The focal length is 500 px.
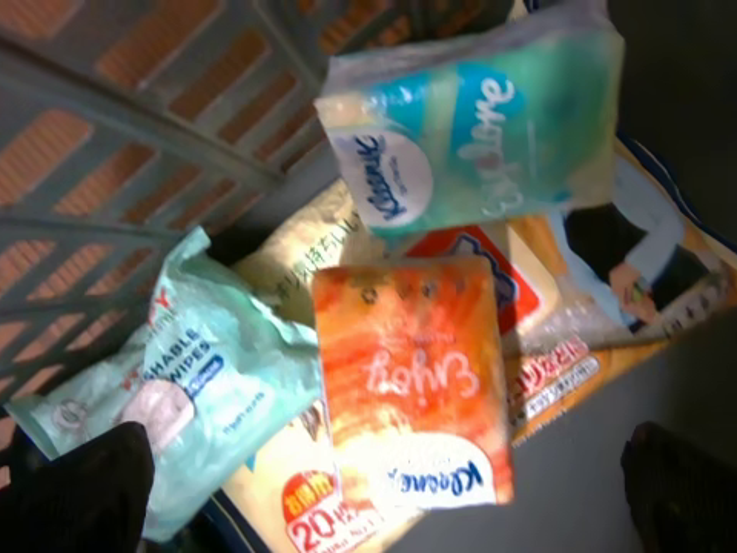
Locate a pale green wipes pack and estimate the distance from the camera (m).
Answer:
(172, 383), 0.168 m

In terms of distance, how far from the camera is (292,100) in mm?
144

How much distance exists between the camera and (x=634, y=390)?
0.646 feet

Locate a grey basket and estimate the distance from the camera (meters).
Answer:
(71, 183), 0.109 meters

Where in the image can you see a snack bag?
(656, 277)

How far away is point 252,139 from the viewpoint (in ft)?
0.483

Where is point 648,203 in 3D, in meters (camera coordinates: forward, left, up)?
(0.160, -0.092, 0.024)

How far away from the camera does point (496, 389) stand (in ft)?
0.465

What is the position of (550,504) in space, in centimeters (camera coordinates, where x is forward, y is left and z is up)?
(20.5, -7.6, -9.5)

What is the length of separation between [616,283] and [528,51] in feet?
0.273

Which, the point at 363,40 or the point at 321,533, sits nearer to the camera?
the point at 363,40

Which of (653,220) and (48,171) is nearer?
(48,171)

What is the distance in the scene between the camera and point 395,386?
14.3cm

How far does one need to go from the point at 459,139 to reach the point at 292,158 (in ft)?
0.237

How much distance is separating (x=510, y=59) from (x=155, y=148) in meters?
0.086

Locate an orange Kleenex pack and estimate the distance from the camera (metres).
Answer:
[410, 377], 0.143 metres

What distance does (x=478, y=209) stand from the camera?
14.5 centimetres

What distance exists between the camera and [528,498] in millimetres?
205

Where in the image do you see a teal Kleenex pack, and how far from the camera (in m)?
(479, 131), 0.125 m

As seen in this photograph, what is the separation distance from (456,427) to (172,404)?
3.85 inches

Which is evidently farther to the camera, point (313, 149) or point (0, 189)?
point (313, 149)

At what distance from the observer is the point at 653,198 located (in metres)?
0.161
